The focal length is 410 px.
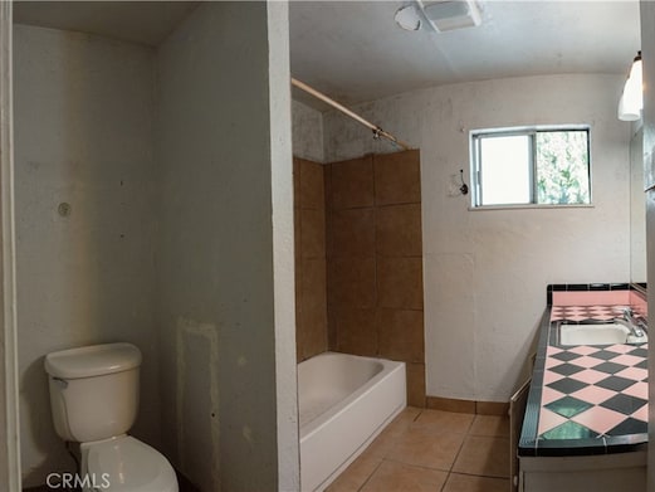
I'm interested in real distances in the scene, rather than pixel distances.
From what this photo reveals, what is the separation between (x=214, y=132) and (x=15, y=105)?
0.99 meters

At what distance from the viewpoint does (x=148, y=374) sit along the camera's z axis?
2.11m

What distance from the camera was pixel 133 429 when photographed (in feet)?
6.72

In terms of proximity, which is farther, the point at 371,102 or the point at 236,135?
the point at 371,102

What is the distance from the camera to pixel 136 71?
2.09m

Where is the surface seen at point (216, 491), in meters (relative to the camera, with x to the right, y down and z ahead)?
(-0.46, 1.02, 1.69)

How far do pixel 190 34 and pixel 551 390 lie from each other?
2.03 m

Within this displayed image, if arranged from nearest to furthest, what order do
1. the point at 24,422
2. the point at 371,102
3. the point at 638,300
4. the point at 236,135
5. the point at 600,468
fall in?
1. the point at 600,468
2. the point at 236,135
3. the point at 24,422
4. the point at 638,300
5. the point at 371,102

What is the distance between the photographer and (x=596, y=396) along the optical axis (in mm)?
1341

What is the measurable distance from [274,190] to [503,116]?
2165 millimetres

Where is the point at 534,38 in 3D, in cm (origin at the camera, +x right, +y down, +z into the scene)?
(116, -116, 233)

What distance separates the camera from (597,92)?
2.79m

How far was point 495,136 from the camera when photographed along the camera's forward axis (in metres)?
3.03

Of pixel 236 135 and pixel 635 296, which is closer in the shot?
pixel 236 135

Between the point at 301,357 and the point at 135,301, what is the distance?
149 cm

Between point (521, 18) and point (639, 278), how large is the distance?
1662mm

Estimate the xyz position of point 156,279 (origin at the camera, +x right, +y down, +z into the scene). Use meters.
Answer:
(-0.91, 0.18, 2.13)

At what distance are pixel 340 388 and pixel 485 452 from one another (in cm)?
119

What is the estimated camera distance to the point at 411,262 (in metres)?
3.15

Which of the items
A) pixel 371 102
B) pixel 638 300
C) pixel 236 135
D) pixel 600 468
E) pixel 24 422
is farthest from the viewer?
pixel 371 102

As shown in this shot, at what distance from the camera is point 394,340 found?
3.22 m

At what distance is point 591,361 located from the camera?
5.56 feet
